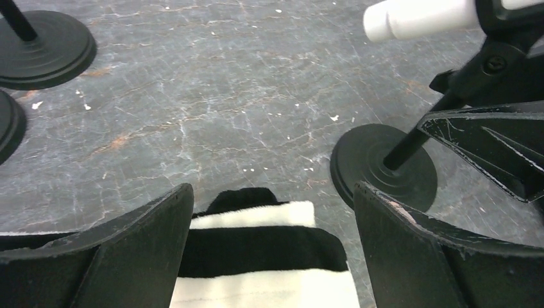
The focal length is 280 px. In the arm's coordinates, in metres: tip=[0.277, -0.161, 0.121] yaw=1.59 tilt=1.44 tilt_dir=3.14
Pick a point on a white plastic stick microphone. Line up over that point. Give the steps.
White plastic stick microphone: pixel (403, 19)
Spot straight below the gripper: (260, 227)
Offset right in the image ≈ 0.075 m
Offset up in the image ≈ 0.097 m
Image right, in the arm's axes = (cos(yaw), sin(yaw)) = (cos(1.59), sin(1.59)) = (-0.019, 1.000)
Image up, in the arm's axes = (-sin(yaw), cos(yaw)) = (-1.000, -0.019)
Move = offset right · image right + offset up · image up = 0.075 · (-0.019, 1.000) + 0.097 · (-1.000, -0.019) = (-0.098, 0.073) m
New position = tip + move = (0.277, -0.161) + (-0.098, 0.073) = (0.179, -0.088) m
Length of the move = √((-0.098)² + 0.073²) = 0.122 m
Lined up to begin with (within 0.02 m)? 0.122 ≥ 0.02, so no
